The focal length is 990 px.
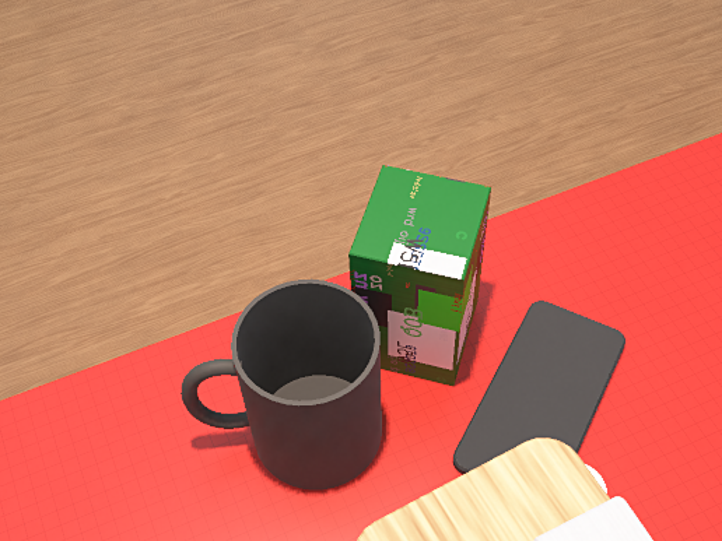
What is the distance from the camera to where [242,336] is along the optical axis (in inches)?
22.99

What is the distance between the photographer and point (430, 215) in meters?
0.601

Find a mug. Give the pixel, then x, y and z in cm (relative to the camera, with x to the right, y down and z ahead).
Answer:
[302, 364], at (-3.9, 6.3, 66.4)

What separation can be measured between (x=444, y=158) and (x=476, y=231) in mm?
1073

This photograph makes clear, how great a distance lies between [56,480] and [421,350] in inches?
9.89

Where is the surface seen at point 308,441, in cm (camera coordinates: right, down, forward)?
(-3.1, 9.9, 57.7)

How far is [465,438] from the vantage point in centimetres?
64.3

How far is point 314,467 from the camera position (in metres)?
0.606

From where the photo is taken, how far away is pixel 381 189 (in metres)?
0.615

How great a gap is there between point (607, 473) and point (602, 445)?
2.0 centimetres

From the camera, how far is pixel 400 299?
0.609 m

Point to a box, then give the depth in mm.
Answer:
(421, 269), 578 mm

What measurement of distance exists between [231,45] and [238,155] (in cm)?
27.7

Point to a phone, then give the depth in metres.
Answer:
(543, 385), 0.664 metres

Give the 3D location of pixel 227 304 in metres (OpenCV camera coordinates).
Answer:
(-0.200, 0.050, 1.491)

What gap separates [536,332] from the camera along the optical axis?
689mm

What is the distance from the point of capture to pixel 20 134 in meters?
1.711
